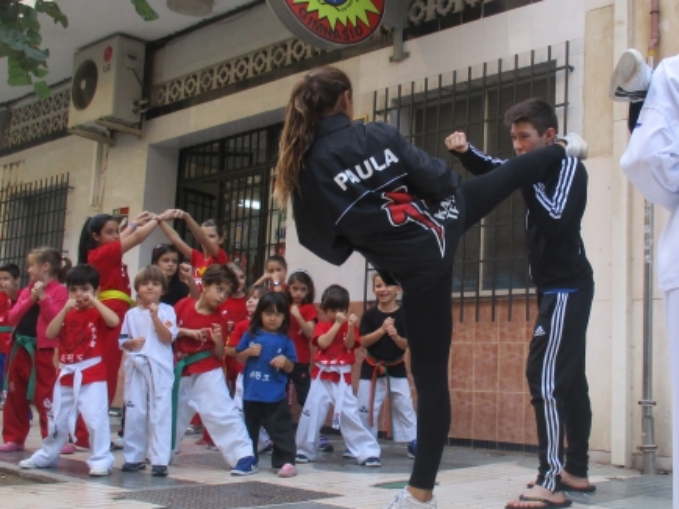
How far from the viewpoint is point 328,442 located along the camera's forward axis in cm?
764

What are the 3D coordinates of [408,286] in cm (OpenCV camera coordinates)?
(28, 13, 360)

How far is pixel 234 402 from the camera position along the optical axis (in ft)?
22.2

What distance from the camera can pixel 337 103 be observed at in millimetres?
3698

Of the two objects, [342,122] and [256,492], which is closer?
[342,122]

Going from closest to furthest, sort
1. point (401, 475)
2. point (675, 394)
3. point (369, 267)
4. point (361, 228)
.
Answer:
1. point (675, 394)
2. point (361, 228)
3. point (401, 475)
4. point (369, 267)

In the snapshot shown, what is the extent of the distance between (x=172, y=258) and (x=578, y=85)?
3.55 meters

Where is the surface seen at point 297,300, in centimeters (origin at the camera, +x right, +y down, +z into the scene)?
(-36, 39, 778)

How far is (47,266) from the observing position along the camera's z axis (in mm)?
7376

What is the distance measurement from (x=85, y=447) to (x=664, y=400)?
4.56m

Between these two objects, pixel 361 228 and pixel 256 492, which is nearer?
pixel 361 228

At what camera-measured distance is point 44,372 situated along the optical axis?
7056 mm

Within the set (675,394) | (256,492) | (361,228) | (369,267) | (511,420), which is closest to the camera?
(675,394)

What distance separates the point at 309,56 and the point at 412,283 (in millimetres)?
6572

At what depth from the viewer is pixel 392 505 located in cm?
374

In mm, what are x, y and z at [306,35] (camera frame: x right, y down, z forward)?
(-272, -1849, 7643)

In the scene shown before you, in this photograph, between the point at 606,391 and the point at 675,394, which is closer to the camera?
the point at 675,394

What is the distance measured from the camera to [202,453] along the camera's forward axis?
23.9 feet

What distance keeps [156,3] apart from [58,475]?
259 inches

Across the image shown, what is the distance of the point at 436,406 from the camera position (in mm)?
3723

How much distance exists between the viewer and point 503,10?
7.81 meters

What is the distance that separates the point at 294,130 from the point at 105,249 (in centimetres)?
344

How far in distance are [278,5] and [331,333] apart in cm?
274
